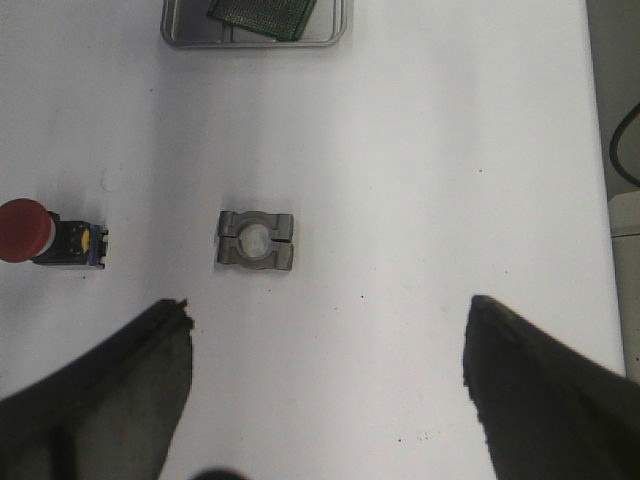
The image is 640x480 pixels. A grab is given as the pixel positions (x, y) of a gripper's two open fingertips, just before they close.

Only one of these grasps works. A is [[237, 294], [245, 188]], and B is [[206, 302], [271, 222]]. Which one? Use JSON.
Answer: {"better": "A", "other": "finger_hits_object"}

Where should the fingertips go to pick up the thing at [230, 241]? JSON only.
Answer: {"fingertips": [[254, 284], [261, 198]]}

